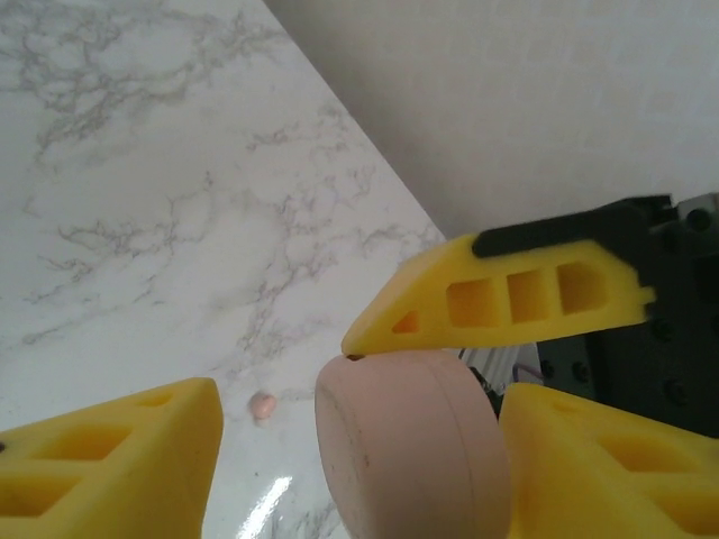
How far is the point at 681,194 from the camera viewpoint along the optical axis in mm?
542

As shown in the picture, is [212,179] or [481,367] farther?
[481,367]

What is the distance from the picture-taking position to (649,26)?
0.473 meters

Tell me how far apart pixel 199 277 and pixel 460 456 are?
349 millimetres

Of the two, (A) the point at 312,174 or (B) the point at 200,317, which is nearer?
(B) the point at 200,317

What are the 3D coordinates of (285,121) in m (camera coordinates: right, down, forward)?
(-0.087, -0.178, 0.532)

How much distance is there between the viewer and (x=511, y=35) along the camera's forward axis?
53.8cm

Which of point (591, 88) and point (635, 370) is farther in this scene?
point (591, 88)

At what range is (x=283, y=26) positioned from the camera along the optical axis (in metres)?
0.666

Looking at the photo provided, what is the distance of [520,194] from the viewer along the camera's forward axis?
0.639 m

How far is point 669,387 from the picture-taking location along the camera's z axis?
0.371 feet

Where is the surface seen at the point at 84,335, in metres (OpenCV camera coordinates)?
(-0.196, 0.048, 0.311)

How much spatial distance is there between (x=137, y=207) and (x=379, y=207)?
1.000 ft

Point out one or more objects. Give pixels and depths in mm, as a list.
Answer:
- pink charging case (410, 444): 73 mm

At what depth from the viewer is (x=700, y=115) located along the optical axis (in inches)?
19.38

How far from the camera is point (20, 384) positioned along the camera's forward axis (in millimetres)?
278

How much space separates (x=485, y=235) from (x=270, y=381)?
332 millimetres

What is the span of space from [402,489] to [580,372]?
9.4cm
